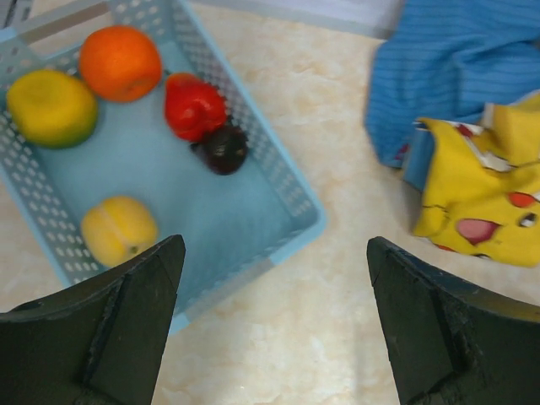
**Distance check: which is closer to the gripper's fingertips, the orange fruit seen at column 121, row 67 or the light blue basket seen at column 242, row 221?**
the light blue basket

**The dark purple fruit seen at column 222, row 149: which way does the orange fruit seen at column 121, row 67 have to move to get there, right or left?**
right

**Up or down in the image: which way must the red fruit seen at column 196, row 110 move to reach the light blue basket seen at column 242, row 221?**
down

**To avoid the red fruit seen at column 196, row 110, does the gripper go right or left?**
right

**Toward the dark purple fruit seen at column 222, row 149, does the orange fruit seen at column 121, row 67 need to move up or down in the image?**
down

